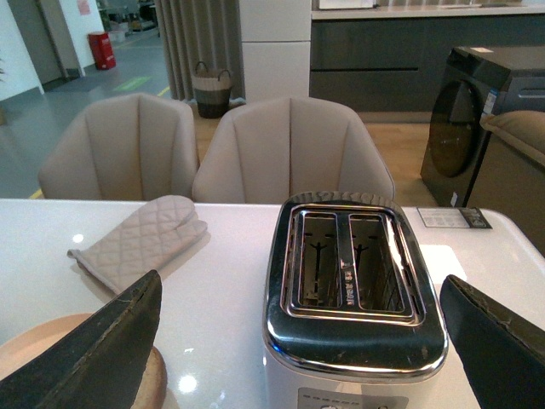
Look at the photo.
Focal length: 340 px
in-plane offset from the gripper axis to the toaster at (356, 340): 5.6 centimeters right, 14.7 centimeters down.
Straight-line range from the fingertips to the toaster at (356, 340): 18.5 centimeters.
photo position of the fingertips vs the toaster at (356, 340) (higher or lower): Higher.
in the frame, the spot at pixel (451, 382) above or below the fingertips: Below.
